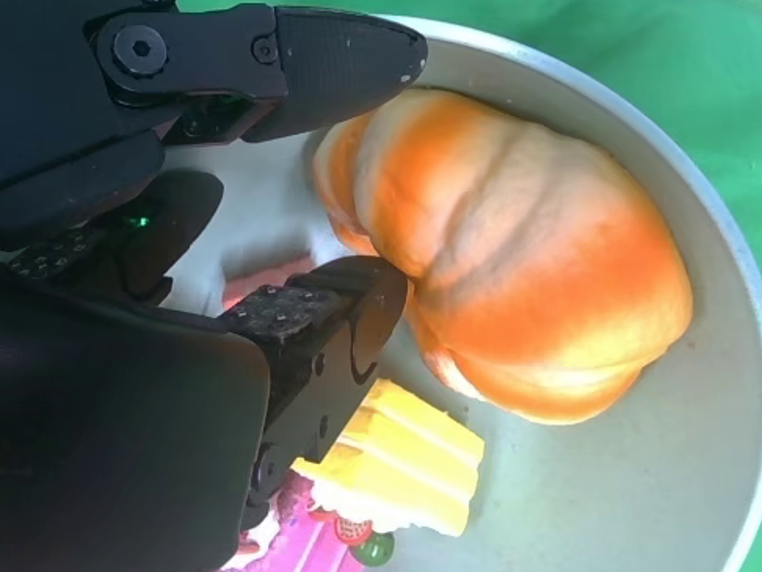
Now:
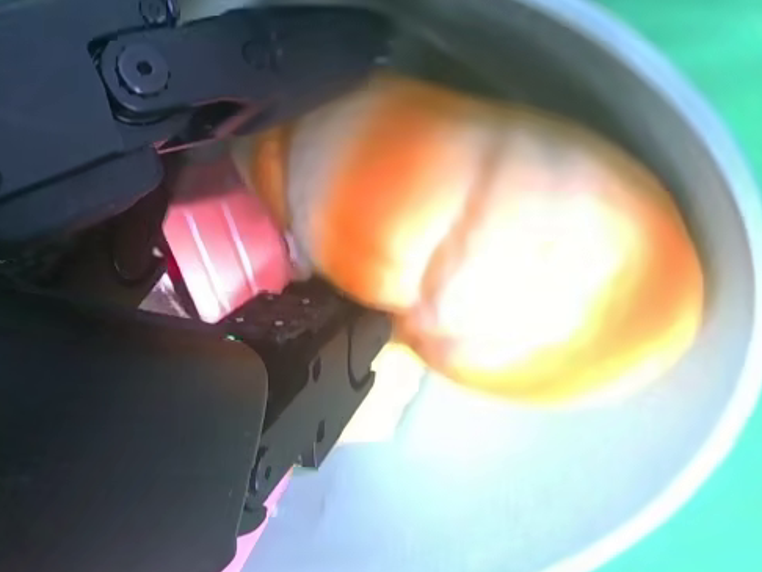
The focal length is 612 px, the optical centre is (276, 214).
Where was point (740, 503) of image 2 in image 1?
out of view
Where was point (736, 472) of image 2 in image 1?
out of view
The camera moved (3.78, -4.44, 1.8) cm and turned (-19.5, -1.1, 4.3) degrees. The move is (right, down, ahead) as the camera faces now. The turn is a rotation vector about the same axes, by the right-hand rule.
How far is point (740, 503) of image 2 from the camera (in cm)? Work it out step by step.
Same point in image 1: out of view, so can't triangulate
Depth ~ 28.9 cm
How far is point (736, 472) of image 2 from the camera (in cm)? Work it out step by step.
Same point in image 1: out of view, so can't triangulate
Depth ~ 27.7 cm
